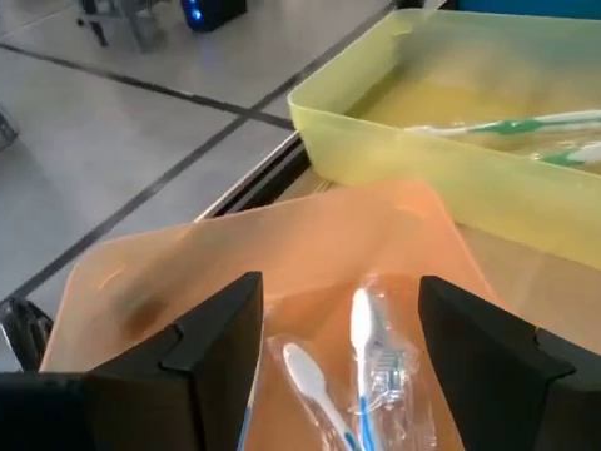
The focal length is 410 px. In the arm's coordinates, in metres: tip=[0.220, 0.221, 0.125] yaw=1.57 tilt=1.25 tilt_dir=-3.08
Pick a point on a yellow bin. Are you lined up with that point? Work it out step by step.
Yellow bin: at (445, 68)
Where the gripper would land if lowered straight down: (372, 435)
Offset right in the picture ≈ 0.111 m
Offset up in the picture ≈ 0.323 m
Picture right, in the arm's axes = (cos(yaw), sin(yaw)) = (cos(1.57), sin(1.57)) = (0.001, 1.000)
Picture up, in the arm's axes = (-sin(yaw), cos(yaw)) = (-1.000, 0.001)
Move = offset right · picture right + offset up · picture up = 0.111 · (0.001, 1.000) + 0.323 · (-1.000, 0.001) = (-0.323, 0.111) m
New position = tip + move = (0.220, 0.221) + (-0.323, 0.111) = (-0.103, 0.332) m
Length of the move = √((-0.323)² + 0.111²) = 0.342 m
Lined up (within 0.02 m)? 0.342 ≥ 0.02, so no
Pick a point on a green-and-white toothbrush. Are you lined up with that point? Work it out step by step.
Green-and-white toothbrush: at (592, 119)
Where the gripper would land if lowered straight down: (372, 435)
Offset right in the picture ≈ 0.195 m
Offset up in the picture ≈ 0.219 m
Picture right, in the arm's axes = (cos(yaw), sin(yaw)) = (cos(1.57), sin(1.57)) = (0.001, 1.000)
Picture up, in the arm's axes = (-sin(yaw), cos(yaw)) = (-1.000, 0.001)
Move = offset right · picture right + offset up · picture up = 0.195 · (0.001, 1.000) + 0.219 · (-1.000, 0.001) = (-0.219, 0.195) m
New position = tip + move = (0.220, 0.221) + (-0.219, 0.195) = (0.001, 0.416) m
Length of the move = √((-0.219)² + 0.195²) = 0.293 m
Lined up (within 0.02 m)? 0.293 ≥ 0.02, so no
